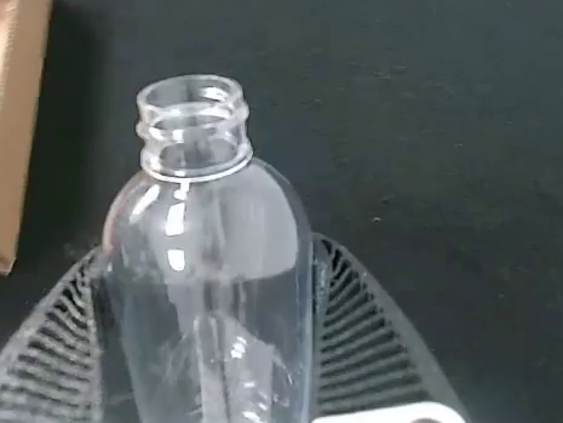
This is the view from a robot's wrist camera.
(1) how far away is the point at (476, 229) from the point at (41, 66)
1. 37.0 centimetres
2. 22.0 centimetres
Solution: 2
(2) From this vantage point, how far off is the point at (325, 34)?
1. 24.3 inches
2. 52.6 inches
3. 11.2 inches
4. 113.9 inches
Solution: 3
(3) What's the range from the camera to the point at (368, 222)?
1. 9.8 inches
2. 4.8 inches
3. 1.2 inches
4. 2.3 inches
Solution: 1
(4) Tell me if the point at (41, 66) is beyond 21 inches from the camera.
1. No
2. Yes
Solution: 1
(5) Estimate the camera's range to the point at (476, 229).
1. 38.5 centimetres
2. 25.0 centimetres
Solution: 2
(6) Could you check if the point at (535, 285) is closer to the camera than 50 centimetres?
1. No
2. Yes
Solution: 2
